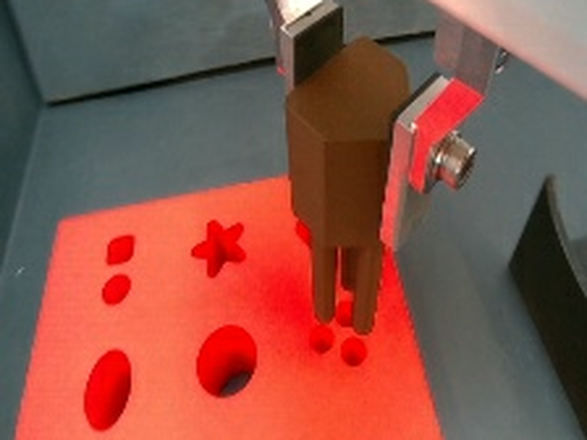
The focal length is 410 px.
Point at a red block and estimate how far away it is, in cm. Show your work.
Location: (197, 428)
Opposite edges: (27, 386), (425, 386)
Apparent size = 425 - 27 = 398 px
True size ≈ 23.0 cm
Depth = focal length * true size / apparent size = 410 * 23.0 / 398 = 23.7 cm
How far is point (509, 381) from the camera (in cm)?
28.7
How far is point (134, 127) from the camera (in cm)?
41.5
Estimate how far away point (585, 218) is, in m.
0.353
